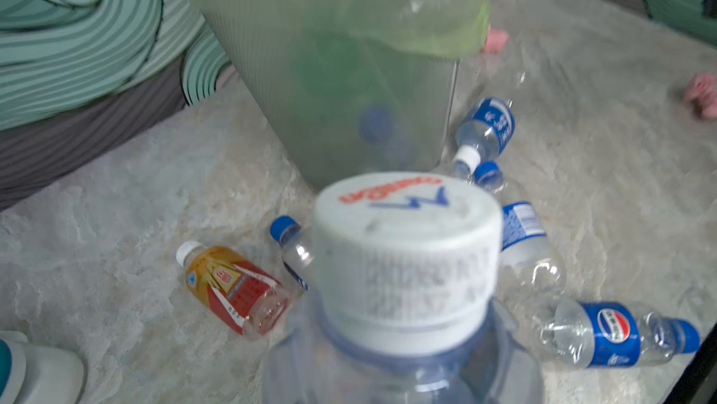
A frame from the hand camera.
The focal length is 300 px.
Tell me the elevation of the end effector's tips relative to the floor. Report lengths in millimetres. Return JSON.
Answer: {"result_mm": 224}
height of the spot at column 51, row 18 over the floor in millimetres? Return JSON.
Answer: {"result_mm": 144}
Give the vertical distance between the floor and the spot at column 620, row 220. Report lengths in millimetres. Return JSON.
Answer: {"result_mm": 0}
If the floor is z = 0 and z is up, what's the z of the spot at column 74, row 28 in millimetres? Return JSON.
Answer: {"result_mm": 128}
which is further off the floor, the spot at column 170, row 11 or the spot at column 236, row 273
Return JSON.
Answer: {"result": "spot at column 170, row 11"}
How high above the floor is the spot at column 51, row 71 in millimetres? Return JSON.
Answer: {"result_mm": 101}
